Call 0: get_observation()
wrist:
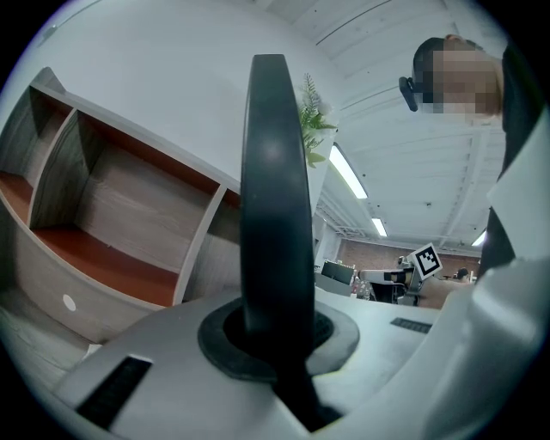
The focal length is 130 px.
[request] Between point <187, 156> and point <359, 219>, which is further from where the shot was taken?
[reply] point <359, 219>
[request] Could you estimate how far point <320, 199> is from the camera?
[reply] 3.289 m
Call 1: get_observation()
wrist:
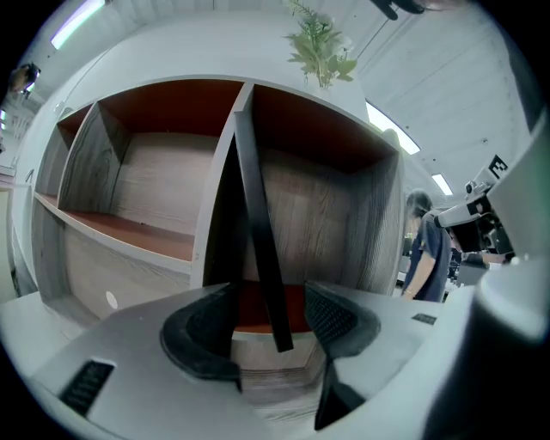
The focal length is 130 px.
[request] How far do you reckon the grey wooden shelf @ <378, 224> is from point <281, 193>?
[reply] 0.188 m
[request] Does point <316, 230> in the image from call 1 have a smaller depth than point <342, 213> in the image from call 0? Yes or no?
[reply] yes
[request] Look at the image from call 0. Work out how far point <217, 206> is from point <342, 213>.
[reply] 3.922 m
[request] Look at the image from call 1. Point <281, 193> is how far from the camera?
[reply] 0.250 m
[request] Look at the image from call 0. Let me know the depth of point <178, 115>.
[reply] 0.224 m
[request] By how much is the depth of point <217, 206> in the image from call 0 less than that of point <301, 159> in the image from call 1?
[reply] 0.080 m
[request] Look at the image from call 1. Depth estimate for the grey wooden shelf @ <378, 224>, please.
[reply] 0.193 m
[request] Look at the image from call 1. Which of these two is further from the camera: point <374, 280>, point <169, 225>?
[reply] point <169, 225>
